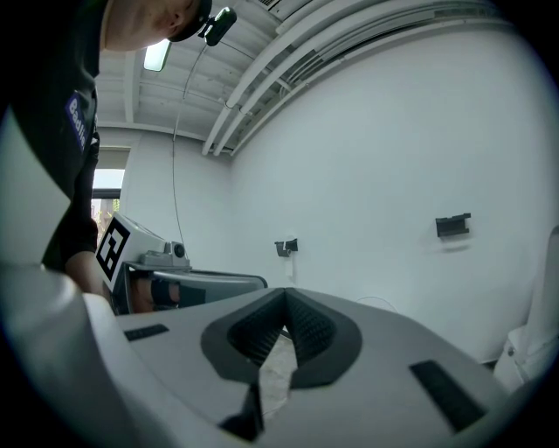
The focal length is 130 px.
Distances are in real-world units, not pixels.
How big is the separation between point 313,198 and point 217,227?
142.2 centimetres

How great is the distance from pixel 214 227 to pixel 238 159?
112.3cm

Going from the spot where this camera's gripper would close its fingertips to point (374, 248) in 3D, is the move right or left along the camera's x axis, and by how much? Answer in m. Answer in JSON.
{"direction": "right", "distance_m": 0.576}

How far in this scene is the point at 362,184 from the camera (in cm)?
75.8

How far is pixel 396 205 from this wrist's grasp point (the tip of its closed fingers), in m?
0.85

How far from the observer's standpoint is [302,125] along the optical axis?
1.07 metres

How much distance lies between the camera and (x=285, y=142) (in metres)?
1.23

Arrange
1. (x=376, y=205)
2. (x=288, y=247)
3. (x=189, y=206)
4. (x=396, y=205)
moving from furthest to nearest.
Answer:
(x=189, y=206) > (x=288, y=247) > (x=376, y=205) > (x=396, y=205)

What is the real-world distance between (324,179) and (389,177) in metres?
0.45

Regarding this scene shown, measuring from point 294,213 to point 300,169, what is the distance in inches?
15.59

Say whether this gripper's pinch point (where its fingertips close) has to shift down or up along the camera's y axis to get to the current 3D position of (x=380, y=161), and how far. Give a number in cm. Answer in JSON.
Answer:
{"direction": "up", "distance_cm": 43.3}

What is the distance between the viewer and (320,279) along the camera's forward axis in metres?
0.96

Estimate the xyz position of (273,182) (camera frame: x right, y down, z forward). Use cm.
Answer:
(-8.6, -41.6, 133.8)

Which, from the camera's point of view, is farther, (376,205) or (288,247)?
(288,247)

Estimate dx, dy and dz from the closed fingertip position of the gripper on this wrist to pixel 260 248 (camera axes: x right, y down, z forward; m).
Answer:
(-0.237, 0.243, 1.371)

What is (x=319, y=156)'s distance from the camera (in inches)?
38.16

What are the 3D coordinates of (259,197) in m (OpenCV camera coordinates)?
(-0.258, -0.290, 1.499)

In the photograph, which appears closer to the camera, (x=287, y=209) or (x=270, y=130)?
(x=287, y=209)

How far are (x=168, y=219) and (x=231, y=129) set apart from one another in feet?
4.62

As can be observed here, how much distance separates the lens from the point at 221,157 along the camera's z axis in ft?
6.62

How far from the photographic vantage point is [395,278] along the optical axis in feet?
1.97

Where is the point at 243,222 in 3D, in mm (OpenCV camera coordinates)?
(-529, 6, 1750)

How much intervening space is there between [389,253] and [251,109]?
2.36m

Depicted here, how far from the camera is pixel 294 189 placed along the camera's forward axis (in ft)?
3.75

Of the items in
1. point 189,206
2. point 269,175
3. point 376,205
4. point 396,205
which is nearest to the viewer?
point 396,205

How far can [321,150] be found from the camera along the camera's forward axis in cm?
95.2

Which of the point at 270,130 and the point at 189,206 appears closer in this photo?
the point at 270,130
